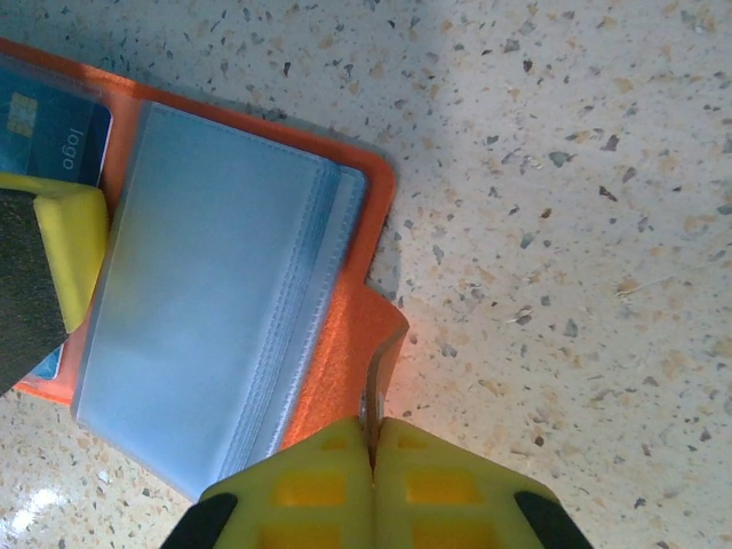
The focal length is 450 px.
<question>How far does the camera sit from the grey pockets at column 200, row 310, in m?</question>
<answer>about 0.119 m</answer>
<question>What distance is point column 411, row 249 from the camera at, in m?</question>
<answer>about 0.106 m</answer>
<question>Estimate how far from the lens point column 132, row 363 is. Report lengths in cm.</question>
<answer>about 12.7 cm</answer>
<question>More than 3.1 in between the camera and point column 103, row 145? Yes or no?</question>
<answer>yes</answer>
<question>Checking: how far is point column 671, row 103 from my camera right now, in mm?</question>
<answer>about 86 mm</answer>
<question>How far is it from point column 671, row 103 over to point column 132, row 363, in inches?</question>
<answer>about 5.7 in</answer>
